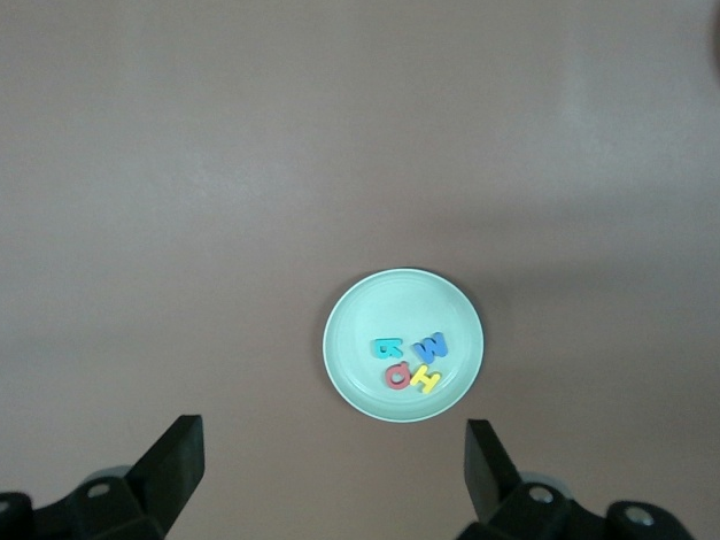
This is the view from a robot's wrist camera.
> What distance is there between the spot at pixel (640,87) and the spot at pixel (552,502)?
A: 1668mm
B: 591mm
C: 351mm
D: 993mm
B
> I'm wondering how far the spot at pixel (481,62) is from the spot at pixel (303,305).
A: 83mm
B: 366mm
C: 175mm
B
> What depth does the camera see the spot at pixel (640,87) at?
A: 288mm
B: 533mm
C: 1829mm
D: 987mm
B
> The spot at pixel (303,305): more than 250mm from the lens or not?
A: Yes
B: No
A
> Roughly how far is the spot at pixel (665,28) from the spot at pixel (311,86) in the actual scene?
A: 687mm
B: 425mm
C: 1111mm
D: 263mm
B
> Which is closer to the camera if you compare the spot at pixel (449,292) and the spot at pixel (552,502)?
A: the spot at pixel (449,292)
B: the spot at pixel (552,502)
B
